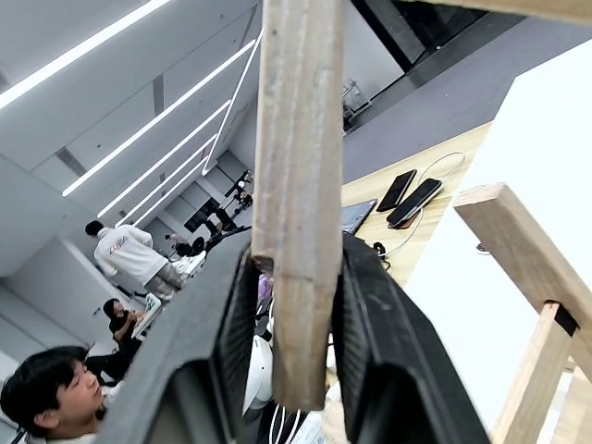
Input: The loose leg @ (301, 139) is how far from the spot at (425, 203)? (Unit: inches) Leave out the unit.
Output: 28.9
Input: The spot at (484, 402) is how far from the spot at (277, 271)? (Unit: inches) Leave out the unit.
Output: 15.0
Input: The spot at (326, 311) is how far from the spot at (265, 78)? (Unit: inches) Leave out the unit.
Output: 2.4
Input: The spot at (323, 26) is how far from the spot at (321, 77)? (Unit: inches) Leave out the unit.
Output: 0.5
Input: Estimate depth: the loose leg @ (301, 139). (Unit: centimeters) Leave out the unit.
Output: 7.0
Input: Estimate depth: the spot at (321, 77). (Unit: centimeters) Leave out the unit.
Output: 7.1
